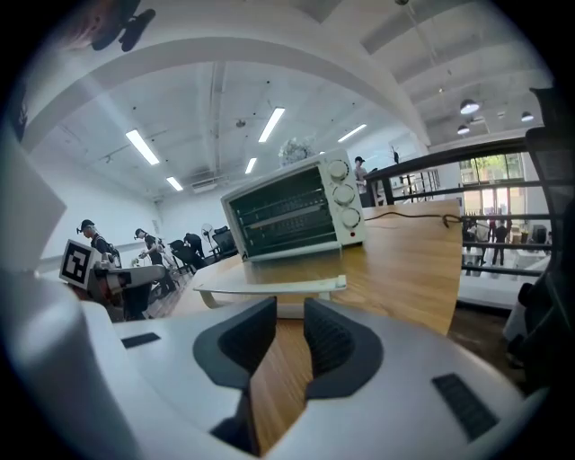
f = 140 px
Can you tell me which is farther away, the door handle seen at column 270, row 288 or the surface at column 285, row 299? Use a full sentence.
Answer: Between the door handle seen at column 270, row 288 and the surface at column 285, row 299, the greater distance from the camera belongs to the surface at column 285, row 299.
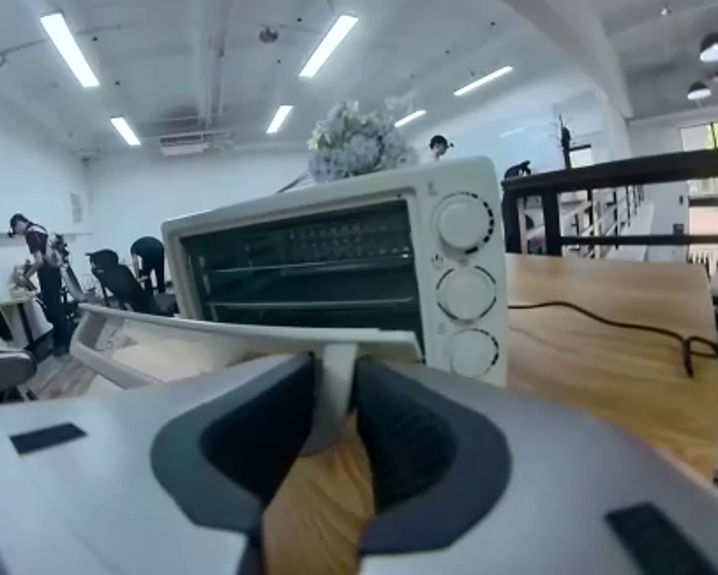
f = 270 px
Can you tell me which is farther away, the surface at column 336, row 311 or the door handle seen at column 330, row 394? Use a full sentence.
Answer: Between the surface at column 336, row 311 and the door handle seen at column 330, row 394, the greater distance from the camera belongs to the surface at column 336, row 311.
